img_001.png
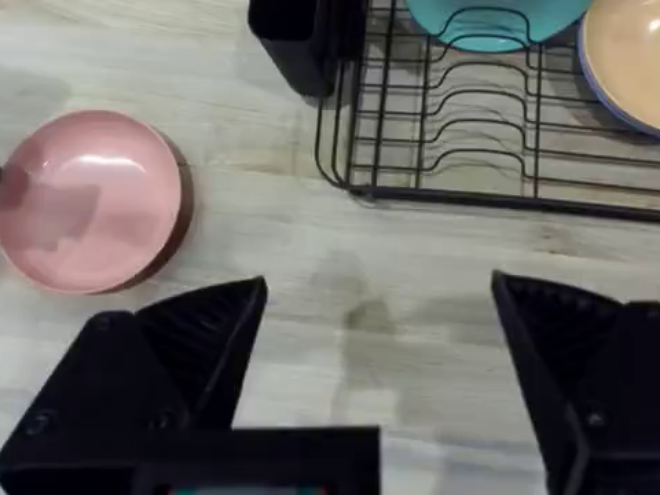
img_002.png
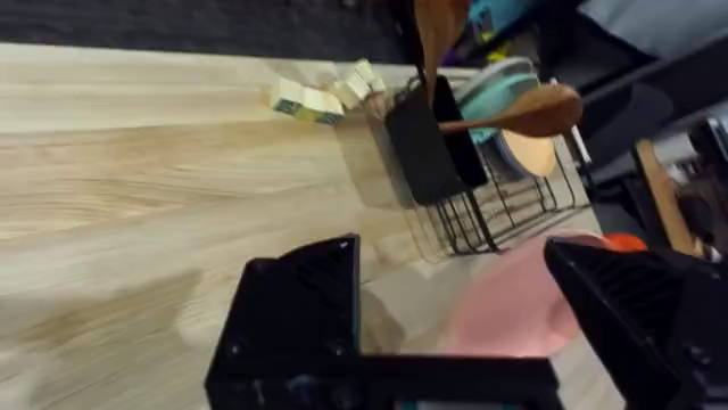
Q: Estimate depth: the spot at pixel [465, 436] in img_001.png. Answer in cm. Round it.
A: Approx. 44 centimeters
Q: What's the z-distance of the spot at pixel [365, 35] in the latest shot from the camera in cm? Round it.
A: Approx. 209 centimeters
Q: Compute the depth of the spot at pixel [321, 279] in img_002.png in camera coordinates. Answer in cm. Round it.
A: Approx. 16 centimeters
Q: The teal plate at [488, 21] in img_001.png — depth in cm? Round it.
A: Approx. 47 centimeters
